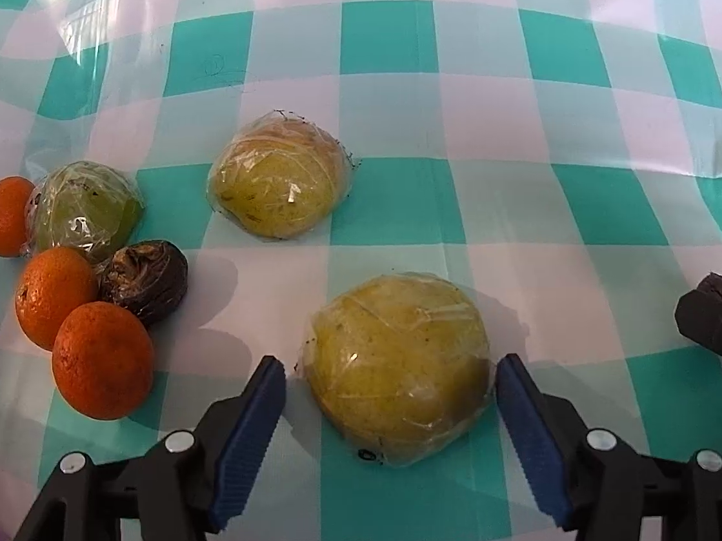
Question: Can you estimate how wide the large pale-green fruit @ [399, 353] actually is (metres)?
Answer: 0.052 m

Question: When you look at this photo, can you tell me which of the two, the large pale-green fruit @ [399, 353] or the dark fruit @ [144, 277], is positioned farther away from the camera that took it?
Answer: The dark fruit

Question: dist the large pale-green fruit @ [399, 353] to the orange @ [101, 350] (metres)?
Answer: 0.089 m

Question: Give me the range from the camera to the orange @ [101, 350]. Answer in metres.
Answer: 0.094 m

